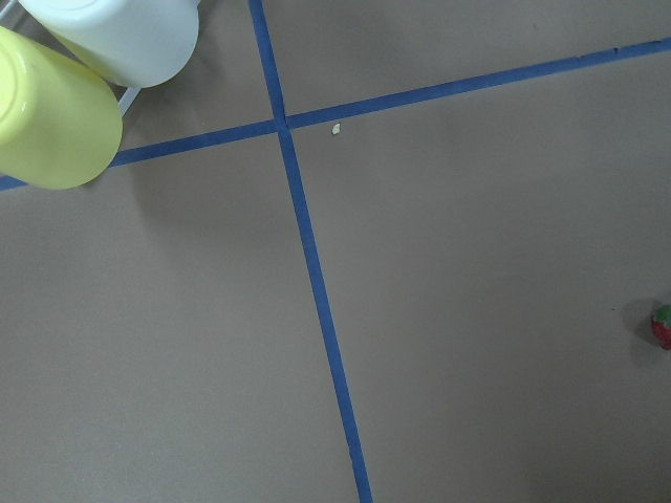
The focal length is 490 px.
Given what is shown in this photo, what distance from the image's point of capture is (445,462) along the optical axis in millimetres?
381

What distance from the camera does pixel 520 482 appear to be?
15.17 inches

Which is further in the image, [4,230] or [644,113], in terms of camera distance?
[644,113]

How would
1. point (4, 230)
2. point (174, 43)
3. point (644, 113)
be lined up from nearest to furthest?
point (174, 43), point (4, 230), point (644, 113)

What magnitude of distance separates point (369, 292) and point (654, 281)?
0.23 metres

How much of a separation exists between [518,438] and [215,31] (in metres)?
0.39

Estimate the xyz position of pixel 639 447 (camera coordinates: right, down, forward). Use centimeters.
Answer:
(24.4, 15.6, 39.0)

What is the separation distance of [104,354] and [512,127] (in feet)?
1.16

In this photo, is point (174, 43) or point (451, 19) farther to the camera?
point (451, 19)

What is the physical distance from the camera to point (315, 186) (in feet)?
1.21

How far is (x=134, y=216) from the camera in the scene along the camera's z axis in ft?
1.18

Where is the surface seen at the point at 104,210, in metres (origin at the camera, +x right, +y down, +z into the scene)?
(-0.171, -0.033, 0.359)

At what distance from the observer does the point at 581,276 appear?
382mm

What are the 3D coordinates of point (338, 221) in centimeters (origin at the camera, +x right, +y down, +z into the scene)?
(0.2, -2.5, 37.0)

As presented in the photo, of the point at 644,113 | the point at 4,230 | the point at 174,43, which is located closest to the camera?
the point at 174,43

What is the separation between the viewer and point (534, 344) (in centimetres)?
38.2

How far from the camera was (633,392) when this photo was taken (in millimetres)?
388

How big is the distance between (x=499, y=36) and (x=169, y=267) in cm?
30.5

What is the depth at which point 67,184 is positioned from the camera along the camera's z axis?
272 mm

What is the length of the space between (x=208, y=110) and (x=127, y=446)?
25.9 centimetres

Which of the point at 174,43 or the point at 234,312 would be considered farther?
the point at 234,312

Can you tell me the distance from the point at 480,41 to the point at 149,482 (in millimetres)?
419

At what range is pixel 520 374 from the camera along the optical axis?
382 mm
